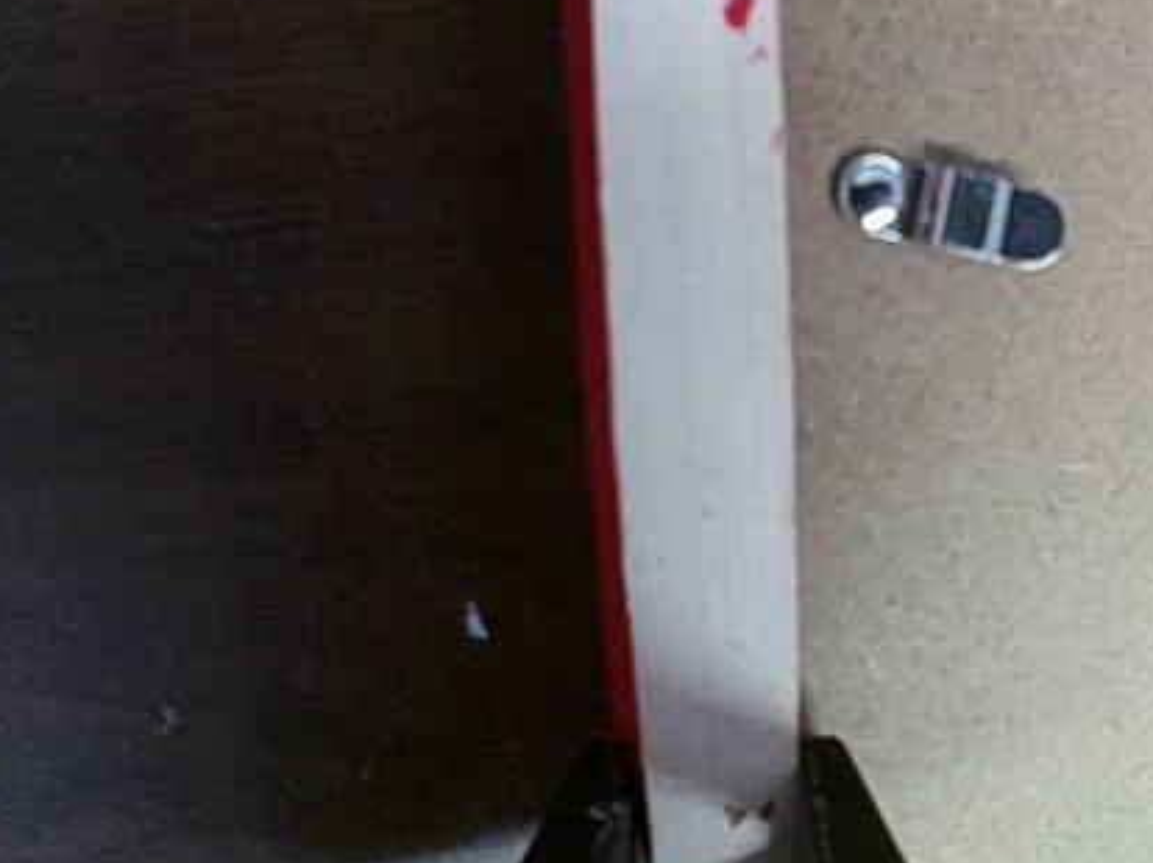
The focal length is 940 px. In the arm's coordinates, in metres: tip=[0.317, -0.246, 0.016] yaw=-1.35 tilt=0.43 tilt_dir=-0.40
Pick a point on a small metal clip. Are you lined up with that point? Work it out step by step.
Small metal clip: pixel (953, 210)
Where the gripper would land: (712, 780)
Gap right in the image ≈ 0.024 m
Gap up in the image ≈ 0.062 m
Image right, in the arm's axes = (cos(yaw), sin(yaw)) = (cos(-1.35), sin(-1.35)) = (0.219, -0.976)
Image up, in the arm's axes = (-sin(yaw), cos(yaw)) = (0.976, 0.219)
Move = gap right * image right + gap up * image up = 0.024 * (0.219, -0.976) + 0.062 * (0.976, 0.219) = (0.066, -0.010) m
Target = tip + move = (0.317, -0.246) + (0.066, -0.010) = (0.383, -0.256) m
Distance to move = sqrt(0.066^2 + (-0.010)^2) = 0.067 m
Lined up (within 0.02 m)? 0.067 >= 0.02, so no
